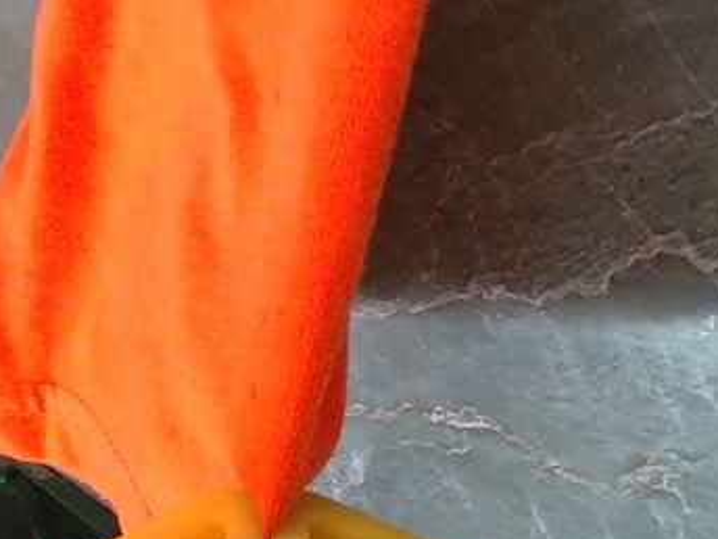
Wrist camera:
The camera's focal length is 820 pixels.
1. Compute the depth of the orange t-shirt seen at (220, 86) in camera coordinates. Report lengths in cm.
14.7 cm.
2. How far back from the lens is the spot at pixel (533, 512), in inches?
6.2 in.
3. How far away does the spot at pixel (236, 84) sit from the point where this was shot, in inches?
5.7 in.
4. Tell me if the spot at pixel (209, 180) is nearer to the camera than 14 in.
Yep.
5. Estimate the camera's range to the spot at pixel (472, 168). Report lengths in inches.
5.5 in.
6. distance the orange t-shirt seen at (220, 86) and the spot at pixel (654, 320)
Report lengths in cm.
8.3 cm.
